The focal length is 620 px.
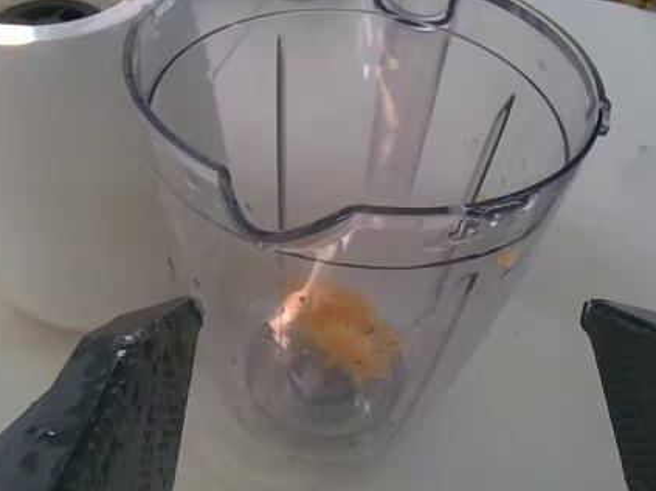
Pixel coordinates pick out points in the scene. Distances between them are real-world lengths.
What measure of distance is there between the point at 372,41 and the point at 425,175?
6.0 cm

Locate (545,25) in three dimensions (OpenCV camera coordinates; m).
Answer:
(0.067, -0.068, 0.189)

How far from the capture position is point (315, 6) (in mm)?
224

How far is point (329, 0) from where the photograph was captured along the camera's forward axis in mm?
224

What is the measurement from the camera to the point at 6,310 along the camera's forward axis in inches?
12.31

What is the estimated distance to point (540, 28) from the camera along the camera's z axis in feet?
0.626

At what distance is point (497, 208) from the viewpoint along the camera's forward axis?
0.429 feet

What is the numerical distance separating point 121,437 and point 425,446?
22.7 centimetres

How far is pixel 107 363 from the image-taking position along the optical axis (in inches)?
2.71

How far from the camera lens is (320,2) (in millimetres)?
223

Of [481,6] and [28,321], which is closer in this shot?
[481,6]

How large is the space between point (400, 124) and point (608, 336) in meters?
0.172

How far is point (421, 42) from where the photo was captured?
226mm

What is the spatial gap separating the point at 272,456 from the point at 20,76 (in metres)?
0.182

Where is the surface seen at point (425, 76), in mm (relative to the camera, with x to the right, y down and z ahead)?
(36, -64, 231)

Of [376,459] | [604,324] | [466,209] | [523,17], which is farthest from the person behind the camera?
[376,459]

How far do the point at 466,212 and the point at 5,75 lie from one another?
0.181 m

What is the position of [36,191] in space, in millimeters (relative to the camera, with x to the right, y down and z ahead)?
(-118, -22, 247)

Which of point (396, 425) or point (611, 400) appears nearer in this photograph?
point (611, 400)

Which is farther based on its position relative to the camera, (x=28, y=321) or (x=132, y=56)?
(x=28, y=321)

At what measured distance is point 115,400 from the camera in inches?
2.53

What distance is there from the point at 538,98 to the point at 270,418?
0.178m

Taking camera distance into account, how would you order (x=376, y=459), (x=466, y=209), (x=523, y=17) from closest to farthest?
1. (x=466, y=209)
2. (x=523, y=17)
3. (x=376, y=459)
